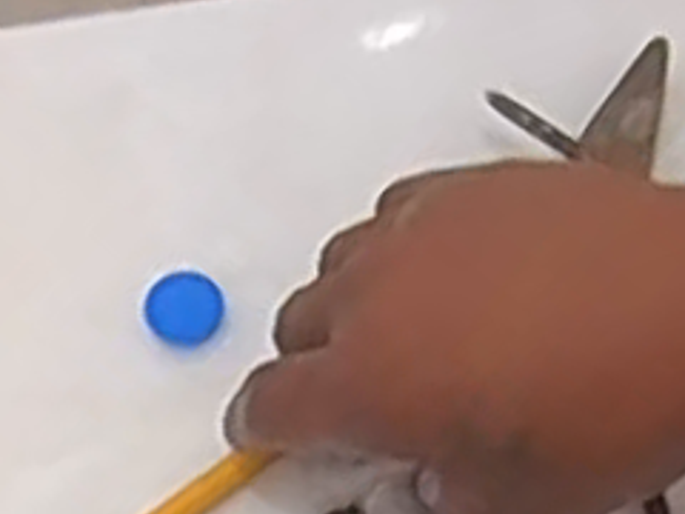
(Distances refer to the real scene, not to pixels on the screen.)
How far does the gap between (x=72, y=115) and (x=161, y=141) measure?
0.091 feet

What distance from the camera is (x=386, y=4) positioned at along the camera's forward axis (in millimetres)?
532

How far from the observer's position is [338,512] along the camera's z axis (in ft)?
1.509

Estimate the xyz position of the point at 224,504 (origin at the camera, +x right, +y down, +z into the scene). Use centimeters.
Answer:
(-3.1, 6.7, 46.4)

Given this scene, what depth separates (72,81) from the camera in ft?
1.717

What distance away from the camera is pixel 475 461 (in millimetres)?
382

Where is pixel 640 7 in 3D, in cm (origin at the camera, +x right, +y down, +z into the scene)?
(9.7, -8.2, 53.8)

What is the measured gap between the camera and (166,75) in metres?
0.521

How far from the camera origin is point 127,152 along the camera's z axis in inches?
20.17

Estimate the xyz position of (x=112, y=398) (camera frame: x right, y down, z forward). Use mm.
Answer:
(-64, 40, 489)

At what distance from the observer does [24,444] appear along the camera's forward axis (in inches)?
19.09

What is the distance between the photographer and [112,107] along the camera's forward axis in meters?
0.518

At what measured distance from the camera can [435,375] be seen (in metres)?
0.372
